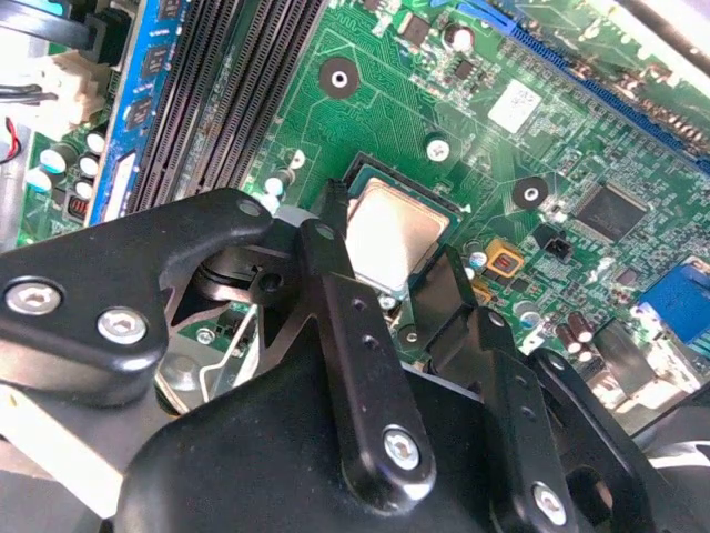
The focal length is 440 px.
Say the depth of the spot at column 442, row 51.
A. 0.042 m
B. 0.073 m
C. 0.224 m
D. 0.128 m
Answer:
D.
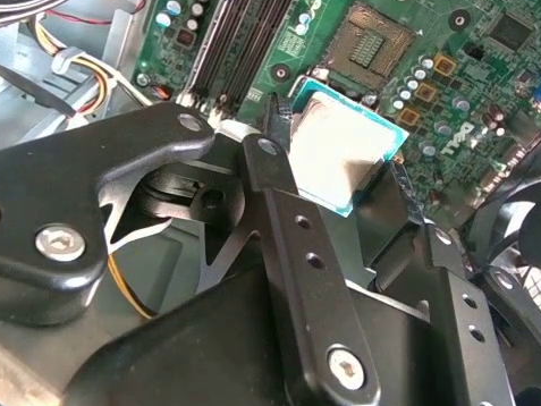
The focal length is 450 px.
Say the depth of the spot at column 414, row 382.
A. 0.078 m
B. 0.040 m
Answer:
A.
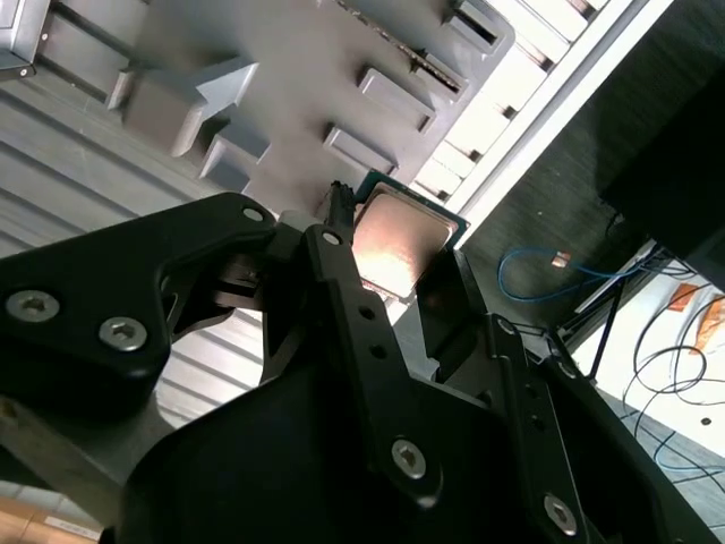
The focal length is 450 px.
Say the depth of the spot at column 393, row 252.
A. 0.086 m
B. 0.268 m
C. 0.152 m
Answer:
C.
